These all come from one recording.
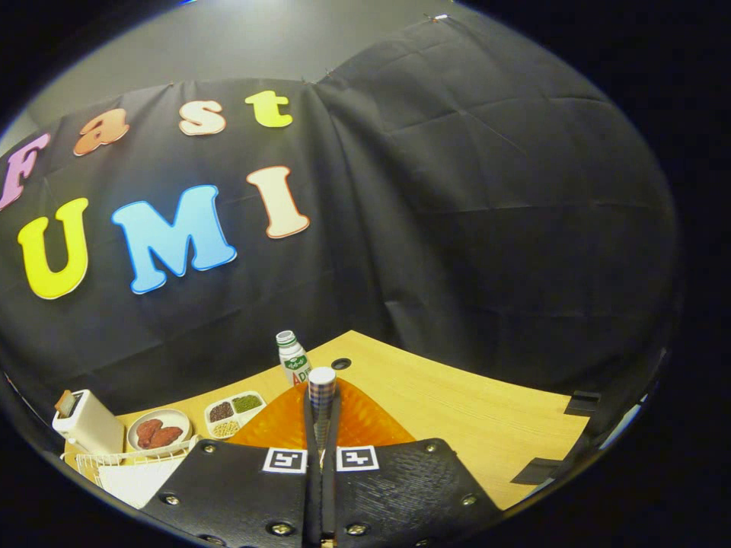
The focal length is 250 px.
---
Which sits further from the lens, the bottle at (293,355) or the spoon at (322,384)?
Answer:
The bottle.
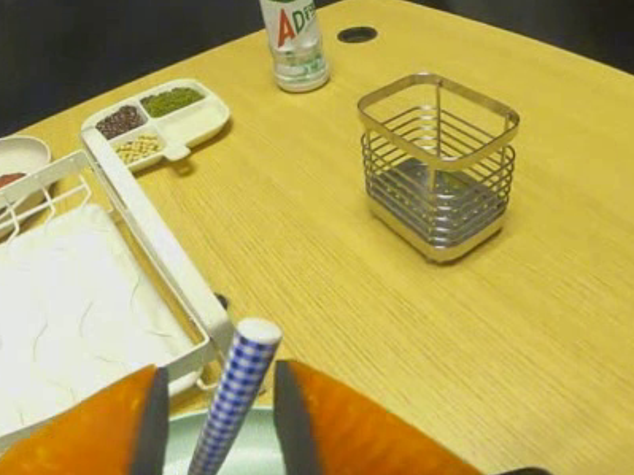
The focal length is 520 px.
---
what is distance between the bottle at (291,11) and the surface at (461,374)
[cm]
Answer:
Approximately 42.4 cm.
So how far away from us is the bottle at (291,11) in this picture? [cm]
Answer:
Approximately 49.0 cm.
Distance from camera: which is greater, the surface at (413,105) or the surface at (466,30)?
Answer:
The surface at (466,30).
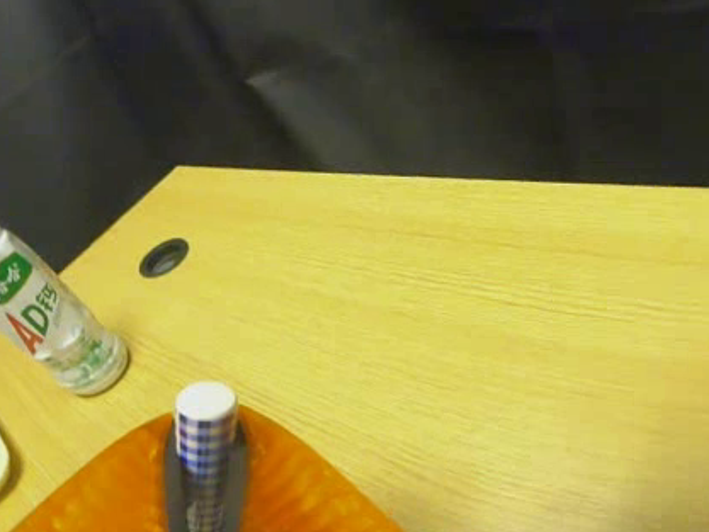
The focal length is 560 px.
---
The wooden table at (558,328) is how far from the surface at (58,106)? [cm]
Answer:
Approximately 69.0 cm.
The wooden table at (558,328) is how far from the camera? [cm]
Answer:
Approximately 31.7 cm.
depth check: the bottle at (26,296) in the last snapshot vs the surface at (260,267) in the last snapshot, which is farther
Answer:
The surface at (260,267) in the last snapshot.
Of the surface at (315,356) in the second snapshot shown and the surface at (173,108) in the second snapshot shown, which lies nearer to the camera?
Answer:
The surface at (315,356) in the second snapshot shown.
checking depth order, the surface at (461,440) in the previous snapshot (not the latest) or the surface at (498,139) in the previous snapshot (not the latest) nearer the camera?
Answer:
The surface at (461,440) in the previous snapshot (not the latest).
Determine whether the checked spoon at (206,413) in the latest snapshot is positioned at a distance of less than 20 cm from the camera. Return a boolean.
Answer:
True
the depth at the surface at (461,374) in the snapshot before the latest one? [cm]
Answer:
Approximately 28.9 cm.
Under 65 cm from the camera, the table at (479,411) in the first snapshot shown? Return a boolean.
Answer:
True
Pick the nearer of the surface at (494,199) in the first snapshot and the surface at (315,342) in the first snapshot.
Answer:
The surface at (494,199) in the first snapshot.
